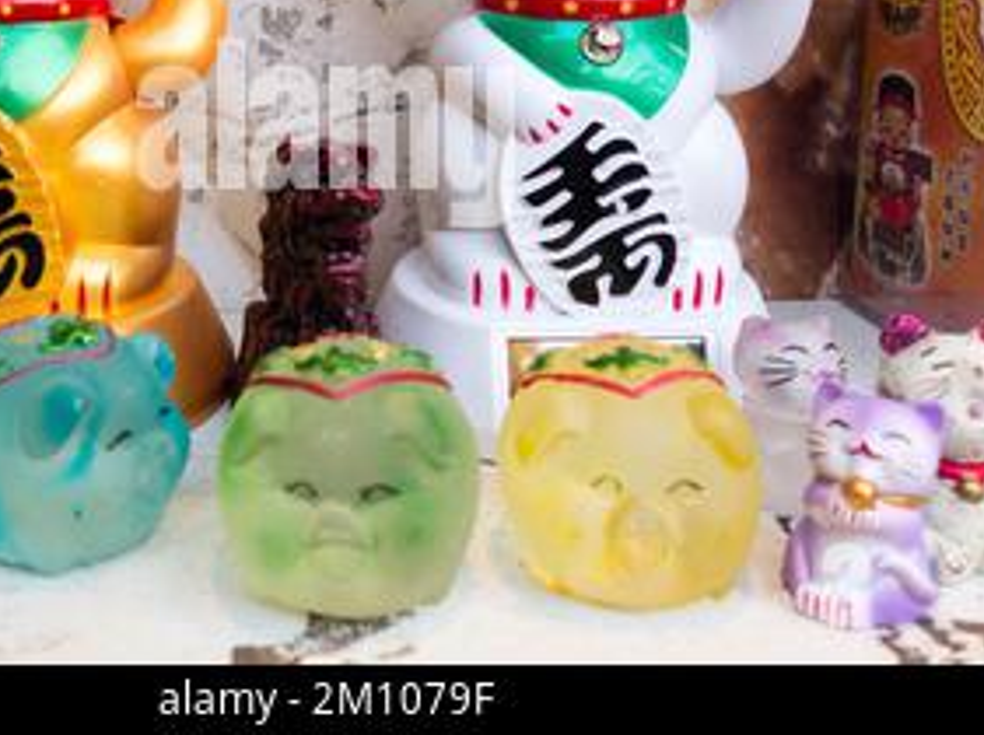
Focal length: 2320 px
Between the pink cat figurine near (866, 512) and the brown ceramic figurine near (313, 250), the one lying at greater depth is the brown ceramic figurine.
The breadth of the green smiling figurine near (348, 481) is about 5.3 cm.
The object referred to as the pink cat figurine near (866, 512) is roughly 4.5 cm long.
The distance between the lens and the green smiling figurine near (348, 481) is 43.9 cm.
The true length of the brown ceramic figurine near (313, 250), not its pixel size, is 5.6 cm.
